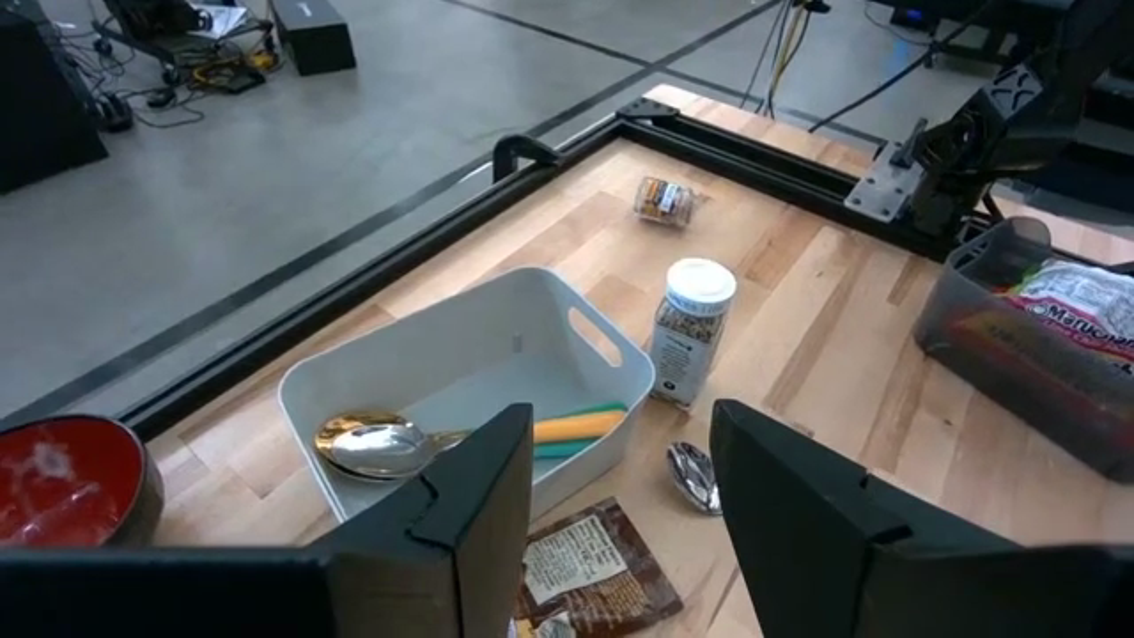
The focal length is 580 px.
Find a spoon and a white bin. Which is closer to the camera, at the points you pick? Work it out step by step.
Spoon: pixel (691, 463), depth ≈ 37.2 cm
White bin: pixel (489, 351), depth ≈ 43.6 cm
Compare the depths: 37.2 < 43.6
Closer: spoon
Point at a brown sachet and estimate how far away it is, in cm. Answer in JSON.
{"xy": [596, 592], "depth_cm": 32.5}
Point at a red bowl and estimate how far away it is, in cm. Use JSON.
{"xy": [80, 479], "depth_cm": 32.3}
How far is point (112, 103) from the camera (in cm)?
225.9
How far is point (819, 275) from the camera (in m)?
0.549
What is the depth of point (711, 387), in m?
0.447
